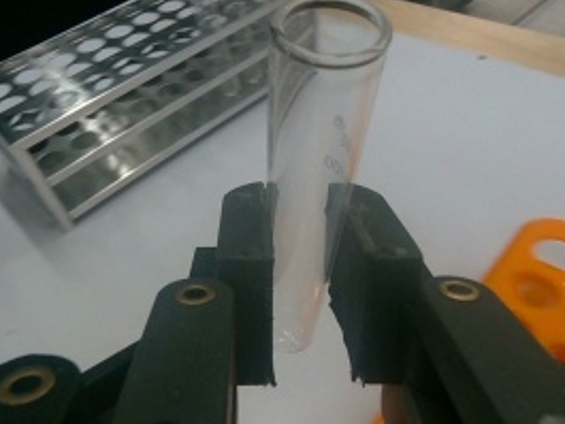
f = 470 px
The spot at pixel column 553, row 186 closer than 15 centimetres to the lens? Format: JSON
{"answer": false}
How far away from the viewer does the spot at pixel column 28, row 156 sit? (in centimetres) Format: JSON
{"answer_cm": 25.8}
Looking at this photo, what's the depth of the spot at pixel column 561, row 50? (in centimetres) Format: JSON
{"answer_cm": 42.4}
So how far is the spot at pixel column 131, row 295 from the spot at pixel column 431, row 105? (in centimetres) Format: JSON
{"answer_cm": 25.1}
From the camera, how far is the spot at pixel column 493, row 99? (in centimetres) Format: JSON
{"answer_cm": 34.8}
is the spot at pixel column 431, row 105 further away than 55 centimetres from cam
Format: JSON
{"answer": false}
